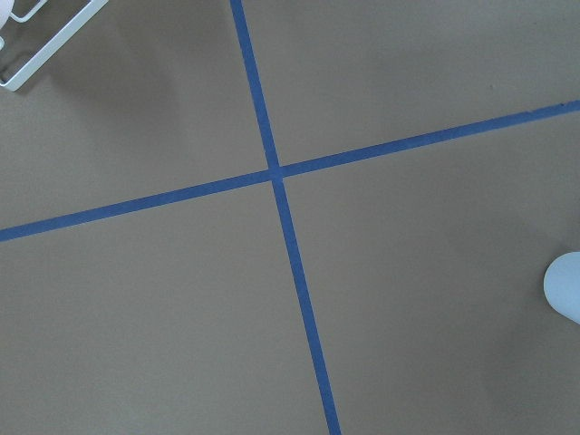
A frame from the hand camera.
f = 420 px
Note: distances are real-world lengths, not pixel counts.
Between the spot at <14, 351> and the spot at <11, 396>, the distance is 3.9 cm.
The z-distance from the camera to the spot at <11, 396> is 36.2 cm.
Between the spot at <400, 149> and the spot at <221, 118>, the distance is 15.9 cm.
The segment joining the spot at <299, 194> and the spot at <29, 225> has a length of 23.5 cm.
From where the picture was taken, the spot at <221, 118> is about 36.8 cm away.
The distance between the lens and the spot at <29, 225> is 36.3 cm.
